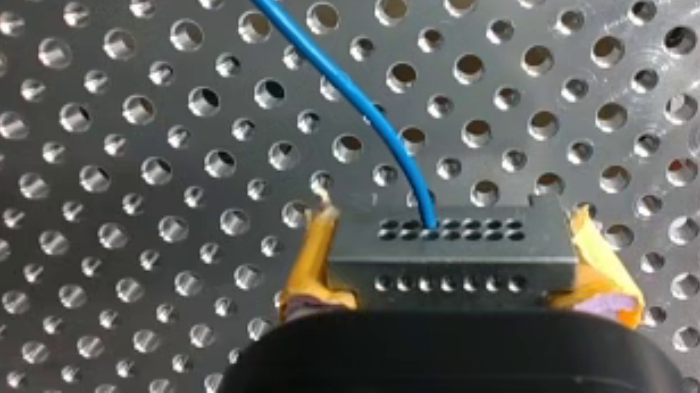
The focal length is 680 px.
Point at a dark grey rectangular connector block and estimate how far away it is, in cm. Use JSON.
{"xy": [489, 262], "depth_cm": 11.1}
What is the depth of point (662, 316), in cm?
22.9
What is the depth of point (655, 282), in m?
0.22
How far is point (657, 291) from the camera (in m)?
0.22
